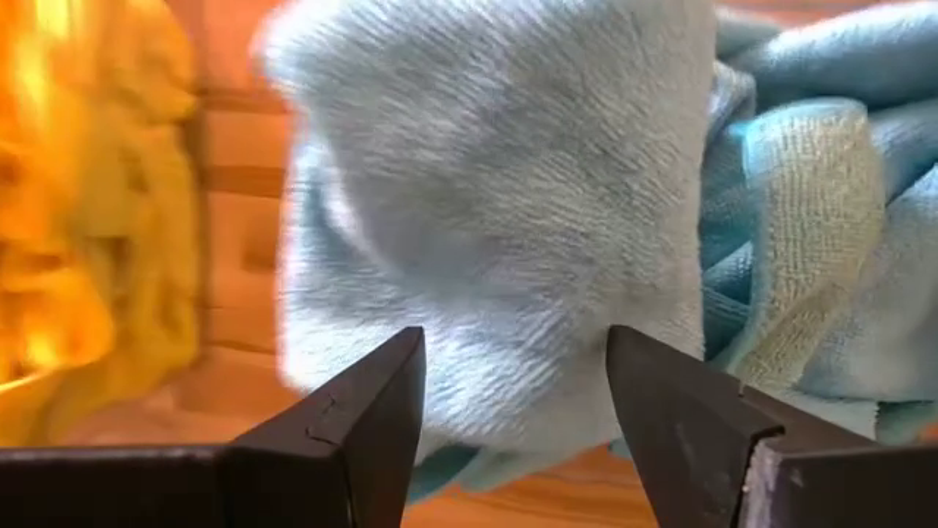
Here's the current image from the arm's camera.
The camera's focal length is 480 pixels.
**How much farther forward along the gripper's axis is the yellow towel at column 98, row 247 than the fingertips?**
The yellow towel at column 98, row 247: 0.093 m.

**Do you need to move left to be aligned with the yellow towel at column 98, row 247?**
Yes

